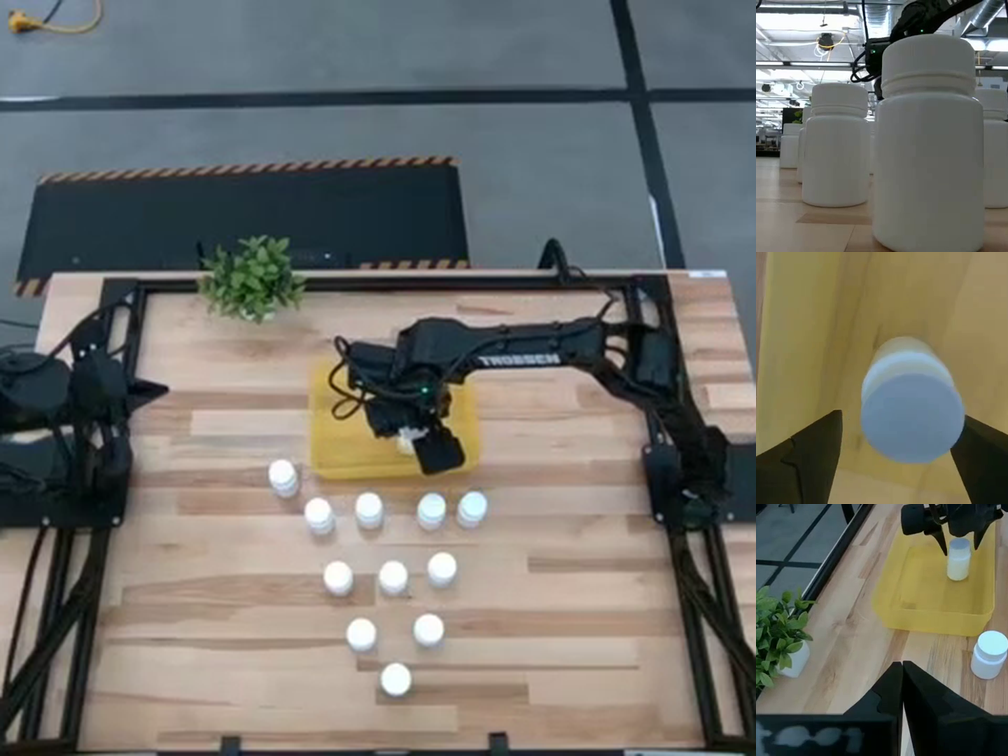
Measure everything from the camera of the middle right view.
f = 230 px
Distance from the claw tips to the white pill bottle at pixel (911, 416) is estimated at 0.033 metres.
